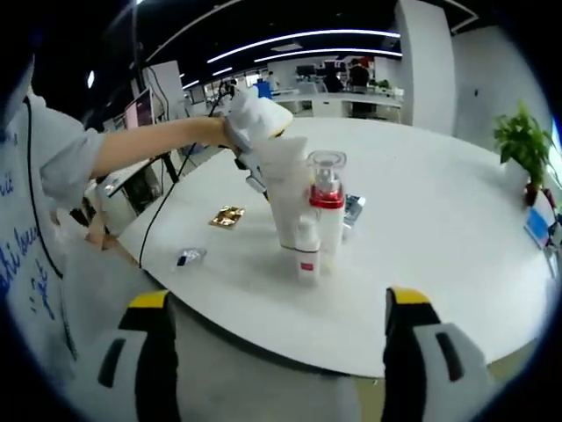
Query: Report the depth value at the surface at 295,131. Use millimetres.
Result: That's 835 millimeters.
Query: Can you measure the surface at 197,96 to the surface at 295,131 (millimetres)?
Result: approx 5005 millimeters
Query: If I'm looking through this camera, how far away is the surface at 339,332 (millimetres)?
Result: Depth: 178 millimeters.
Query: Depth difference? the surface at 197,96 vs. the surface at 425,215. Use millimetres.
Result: Depth difference is 3869 millimeters.
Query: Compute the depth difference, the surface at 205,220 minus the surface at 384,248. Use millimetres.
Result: About 134 millimeters further away.
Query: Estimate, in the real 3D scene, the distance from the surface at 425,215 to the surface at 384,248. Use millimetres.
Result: My estimate is 143 millimeters.
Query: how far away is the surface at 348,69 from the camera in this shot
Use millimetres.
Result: I'd say 3300 millimeters.
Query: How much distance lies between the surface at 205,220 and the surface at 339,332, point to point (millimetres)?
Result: 346 millimeters
